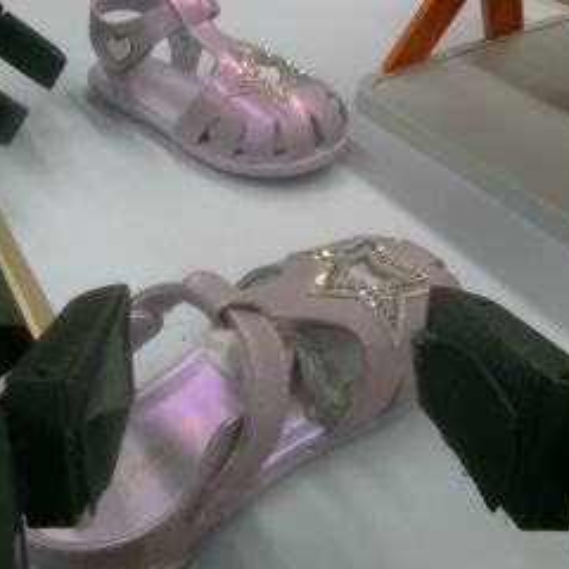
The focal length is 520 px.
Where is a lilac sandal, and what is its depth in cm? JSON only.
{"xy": [257, 119], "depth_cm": 26.0}
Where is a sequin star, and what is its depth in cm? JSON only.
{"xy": [361, 273], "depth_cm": 17.3}
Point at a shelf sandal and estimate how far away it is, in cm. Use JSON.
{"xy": [323, 314], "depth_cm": 15.6}
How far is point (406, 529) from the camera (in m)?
0.165
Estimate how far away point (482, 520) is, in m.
0.167
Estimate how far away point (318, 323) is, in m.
0.155
